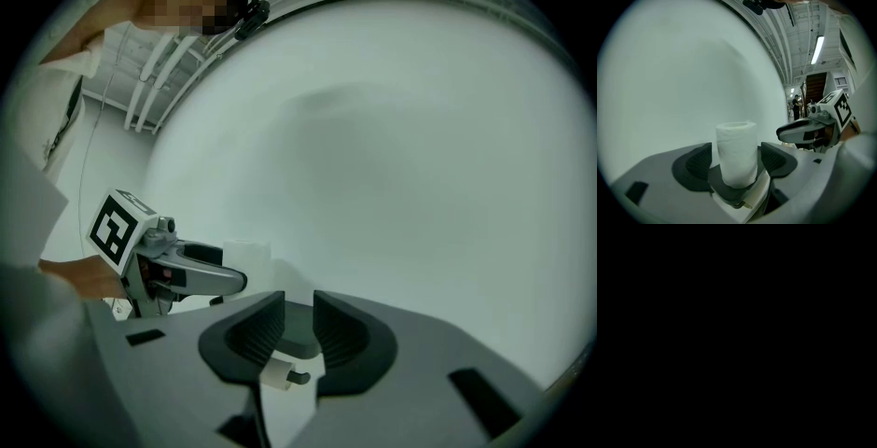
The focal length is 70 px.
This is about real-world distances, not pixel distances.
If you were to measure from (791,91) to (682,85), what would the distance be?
5517 mm

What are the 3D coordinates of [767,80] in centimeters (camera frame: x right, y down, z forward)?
(27.3, -28.2, 54.0)

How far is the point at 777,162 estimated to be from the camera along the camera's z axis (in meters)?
0.047

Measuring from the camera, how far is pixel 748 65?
0.981 feet

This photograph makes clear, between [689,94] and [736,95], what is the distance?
13.1cm

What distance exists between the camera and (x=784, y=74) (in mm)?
1985

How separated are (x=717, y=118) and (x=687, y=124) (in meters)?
0.067

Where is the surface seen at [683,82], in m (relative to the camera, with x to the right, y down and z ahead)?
(-0.100, -0.055, 0.098)

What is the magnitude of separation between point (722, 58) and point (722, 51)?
33 mm

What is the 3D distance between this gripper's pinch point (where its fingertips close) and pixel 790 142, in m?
0.112

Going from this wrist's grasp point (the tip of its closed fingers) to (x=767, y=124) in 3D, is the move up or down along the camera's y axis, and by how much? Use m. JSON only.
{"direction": "down", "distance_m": 0.034}

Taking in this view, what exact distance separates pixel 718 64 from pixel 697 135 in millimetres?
190

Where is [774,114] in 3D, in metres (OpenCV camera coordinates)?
(0.355, 0.027, 0.586)

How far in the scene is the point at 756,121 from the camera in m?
0.287

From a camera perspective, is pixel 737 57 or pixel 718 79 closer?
pixel 718 79

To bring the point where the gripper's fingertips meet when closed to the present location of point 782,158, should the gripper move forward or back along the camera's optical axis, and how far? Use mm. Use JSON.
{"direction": "back", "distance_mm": 67}

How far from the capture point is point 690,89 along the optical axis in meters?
0.108

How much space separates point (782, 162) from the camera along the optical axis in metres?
0.041

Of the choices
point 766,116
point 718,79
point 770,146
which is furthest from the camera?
point 766,116

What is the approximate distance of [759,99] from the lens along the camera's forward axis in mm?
338

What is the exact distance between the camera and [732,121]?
184mm

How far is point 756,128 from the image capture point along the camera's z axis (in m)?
0.289

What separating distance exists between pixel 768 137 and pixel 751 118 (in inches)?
10.32

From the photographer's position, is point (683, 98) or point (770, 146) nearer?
point (770, 146)

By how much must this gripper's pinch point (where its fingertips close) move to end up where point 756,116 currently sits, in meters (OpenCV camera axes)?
(0.083, -0.030, 0.190)

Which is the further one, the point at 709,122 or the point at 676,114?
the point at 709,122

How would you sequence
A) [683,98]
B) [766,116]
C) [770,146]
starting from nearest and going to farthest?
[770,146] < [683,98] < [766,116]
